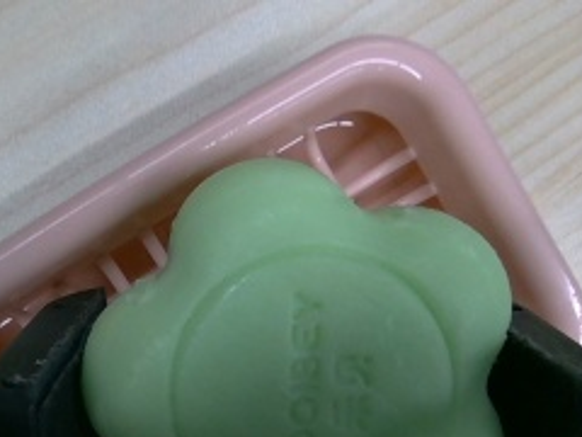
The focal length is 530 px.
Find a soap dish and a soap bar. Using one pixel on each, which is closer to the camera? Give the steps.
Soap dish: pixel (367, 115), depth ≈ 11.2 cm
Soap bar: pixel (287, 362), depth ≈ 7.1 cm
Comparison: 7.1 < 11.2
Closer: soap bar
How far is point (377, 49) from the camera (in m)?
0.098
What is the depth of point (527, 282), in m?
0.106
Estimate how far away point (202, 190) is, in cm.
7.4
